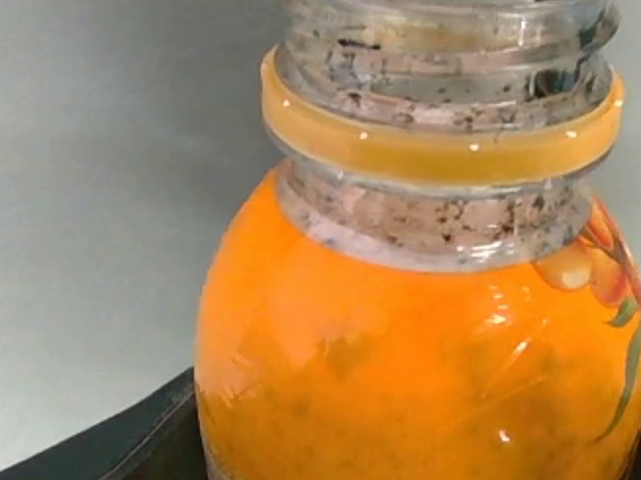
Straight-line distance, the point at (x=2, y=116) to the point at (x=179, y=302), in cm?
5.3
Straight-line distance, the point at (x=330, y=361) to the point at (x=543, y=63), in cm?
3.7
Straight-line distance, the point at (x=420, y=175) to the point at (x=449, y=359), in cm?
1.9
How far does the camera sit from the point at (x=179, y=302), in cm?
17.9
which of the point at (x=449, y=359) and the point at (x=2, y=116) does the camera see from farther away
point at (x=2, y=116)
